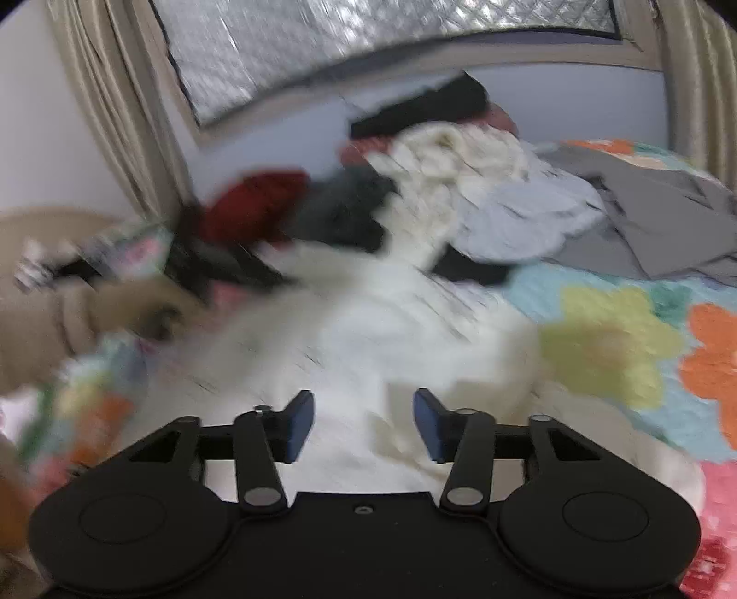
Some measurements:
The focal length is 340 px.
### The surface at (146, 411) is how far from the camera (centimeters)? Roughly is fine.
35 cm.

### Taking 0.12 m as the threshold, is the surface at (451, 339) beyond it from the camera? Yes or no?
Yes.

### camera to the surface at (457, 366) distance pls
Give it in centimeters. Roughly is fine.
26 cm.

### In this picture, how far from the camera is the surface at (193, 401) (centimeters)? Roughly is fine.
33 cm.

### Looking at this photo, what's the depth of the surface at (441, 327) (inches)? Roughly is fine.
12 in.

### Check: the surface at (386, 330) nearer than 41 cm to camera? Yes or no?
Yes.

